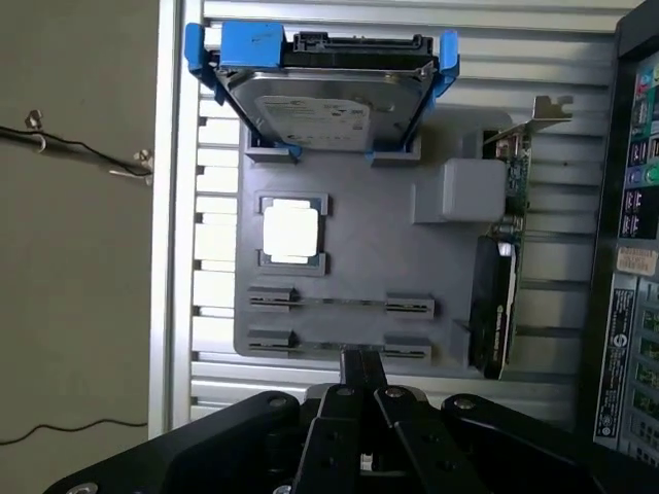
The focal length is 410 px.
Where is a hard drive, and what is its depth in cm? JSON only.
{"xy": [314, 92], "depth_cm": 19.5}
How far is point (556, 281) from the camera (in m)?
0.335
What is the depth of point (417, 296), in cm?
31.9
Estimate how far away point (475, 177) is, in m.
0.185
